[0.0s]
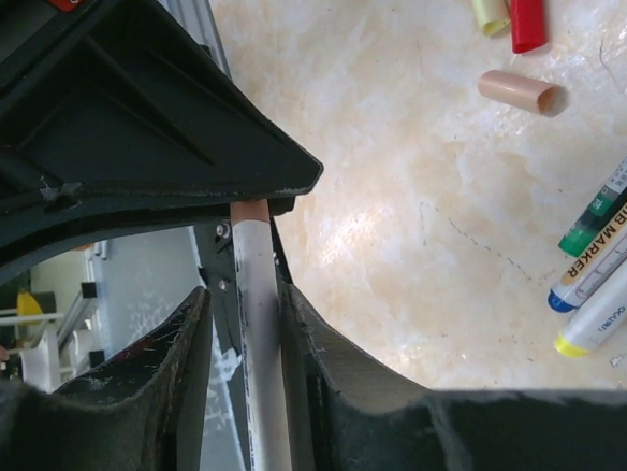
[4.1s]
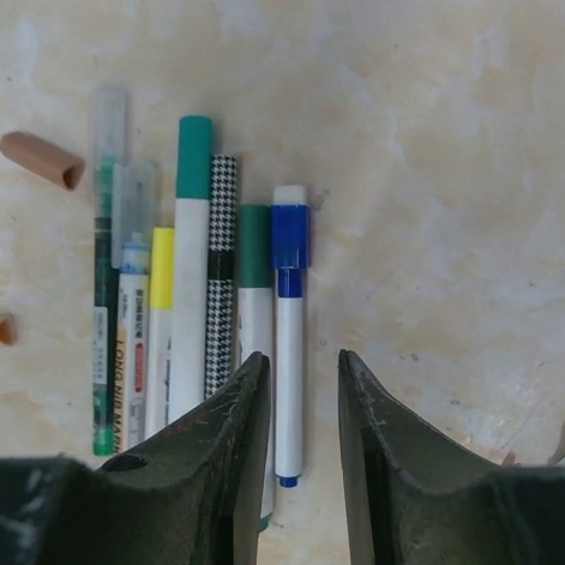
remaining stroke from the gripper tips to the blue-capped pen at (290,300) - 0.038 metres
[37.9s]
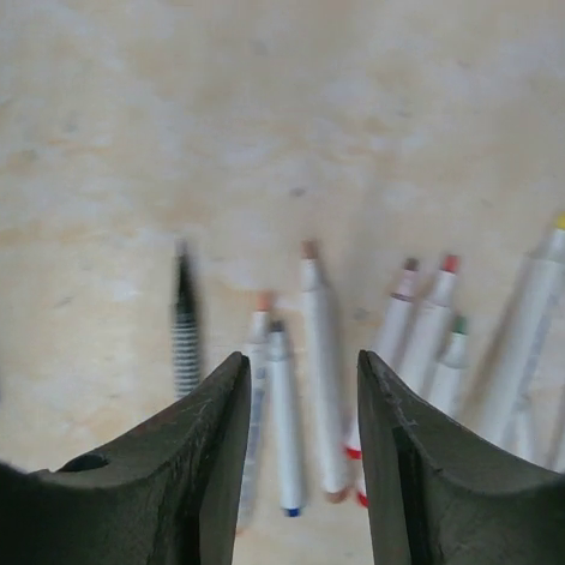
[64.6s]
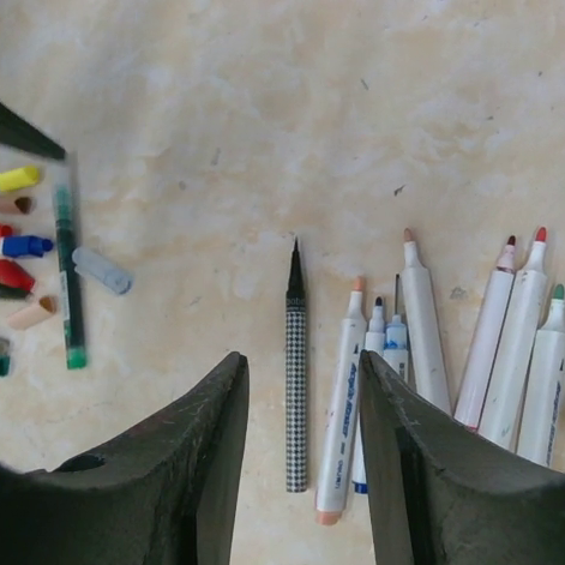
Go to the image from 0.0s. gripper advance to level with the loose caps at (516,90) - 0.091 metres
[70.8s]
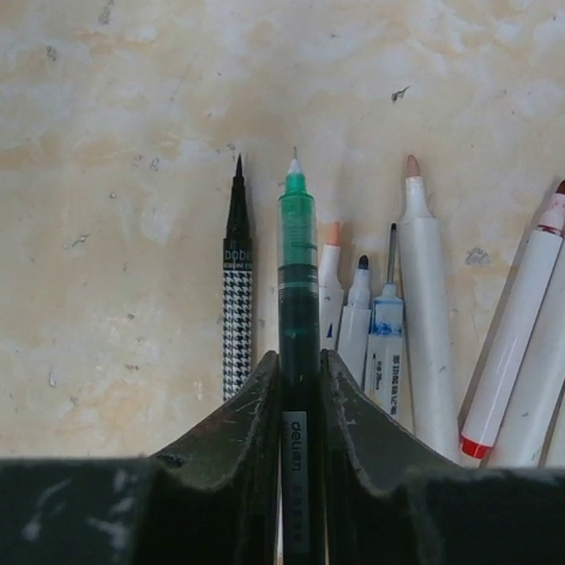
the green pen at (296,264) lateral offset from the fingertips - 0.001 metres to the left
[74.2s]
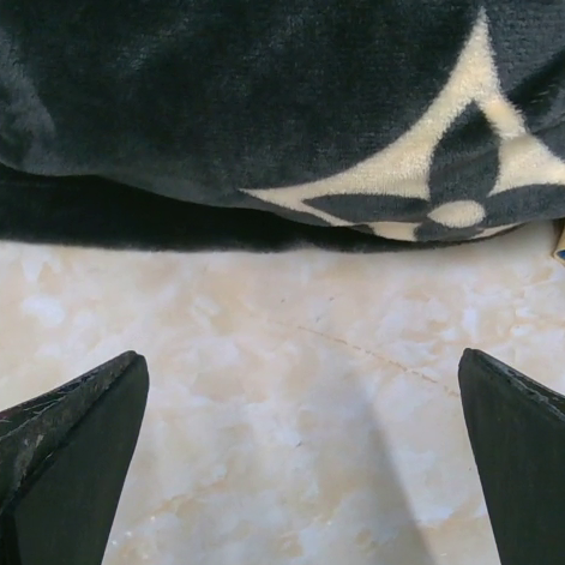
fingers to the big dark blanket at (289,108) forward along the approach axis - 0.094 metres
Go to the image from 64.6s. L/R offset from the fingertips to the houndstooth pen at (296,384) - 0.006 metres to the left
